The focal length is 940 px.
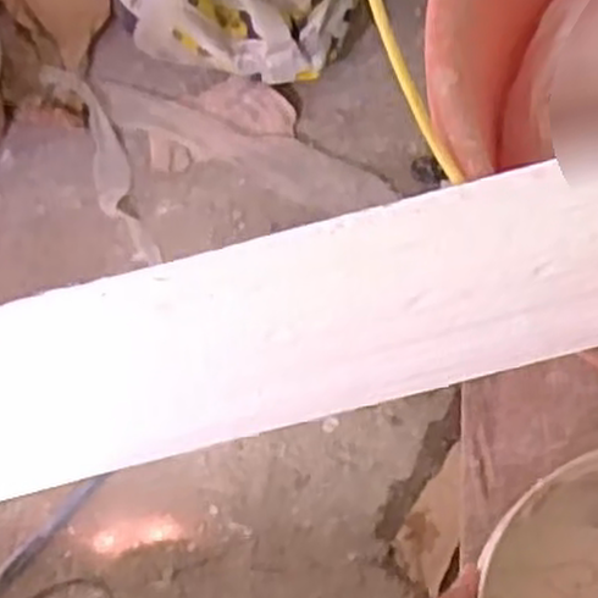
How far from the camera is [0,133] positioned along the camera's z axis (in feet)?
4.896

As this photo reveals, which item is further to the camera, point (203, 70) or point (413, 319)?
point (203, 70)

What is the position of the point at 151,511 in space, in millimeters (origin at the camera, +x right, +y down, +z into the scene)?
(-207, 305, 1343)

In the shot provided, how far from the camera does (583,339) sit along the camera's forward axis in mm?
326

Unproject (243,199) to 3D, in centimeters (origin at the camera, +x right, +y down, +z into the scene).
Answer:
(-8.0, -14.7, 146.4)

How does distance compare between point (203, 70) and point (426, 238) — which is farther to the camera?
point (203, 70)

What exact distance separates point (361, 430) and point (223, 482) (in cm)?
20.8

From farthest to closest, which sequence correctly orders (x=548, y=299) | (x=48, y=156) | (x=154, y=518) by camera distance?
(x=48, y=156)
(x=154, y=518)
(x=548, y=299)

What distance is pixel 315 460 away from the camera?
4.290 feet

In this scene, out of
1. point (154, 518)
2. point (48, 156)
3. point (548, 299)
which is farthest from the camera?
point (48, 156)

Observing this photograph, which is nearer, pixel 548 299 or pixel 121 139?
pixel 548 299

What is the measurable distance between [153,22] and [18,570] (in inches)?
30.84

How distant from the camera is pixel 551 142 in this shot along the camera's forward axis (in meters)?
0.426

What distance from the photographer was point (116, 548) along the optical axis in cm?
131.4

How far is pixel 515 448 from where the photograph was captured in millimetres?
518

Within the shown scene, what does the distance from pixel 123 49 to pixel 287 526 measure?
754 millimetres

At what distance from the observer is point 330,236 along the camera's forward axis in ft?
1.139

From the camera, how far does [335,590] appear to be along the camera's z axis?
1272 millimetres

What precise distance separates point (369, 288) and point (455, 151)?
6.7 cm

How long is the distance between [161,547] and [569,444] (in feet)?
3.014

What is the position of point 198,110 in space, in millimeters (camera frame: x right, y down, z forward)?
(-147, -280, 1483)

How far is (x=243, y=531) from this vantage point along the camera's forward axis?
1309 mm

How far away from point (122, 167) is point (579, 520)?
1.094m
